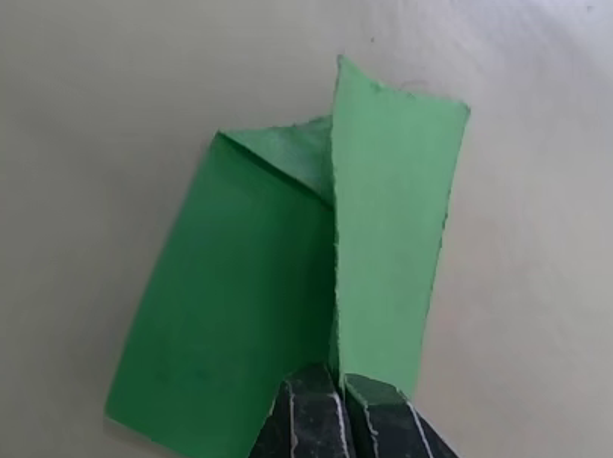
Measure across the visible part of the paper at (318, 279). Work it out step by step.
Physical size ≈ 6.6 cm
Edge pixels: (175, 225), (424, 320)
Size in pixels = √((424 − 175)² + (320 − 225)²) = 267 px
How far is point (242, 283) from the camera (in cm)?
13.3
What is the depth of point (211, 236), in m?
0.133
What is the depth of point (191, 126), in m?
0.140
